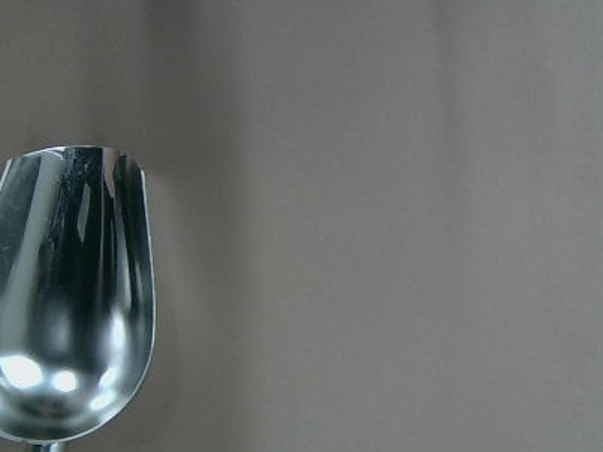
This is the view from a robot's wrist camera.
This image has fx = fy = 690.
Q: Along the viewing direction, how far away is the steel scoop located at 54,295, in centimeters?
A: 34.4 cm
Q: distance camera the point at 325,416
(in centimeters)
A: 36.6 cm
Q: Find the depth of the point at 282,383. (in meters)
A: 0.368 m
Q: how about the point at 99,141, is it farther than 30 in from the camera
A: nope
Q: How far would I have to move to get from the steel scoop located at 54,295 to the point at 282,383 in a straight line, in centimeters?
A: 12.1 cm
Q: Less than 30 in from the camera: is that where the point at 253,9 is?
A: yep
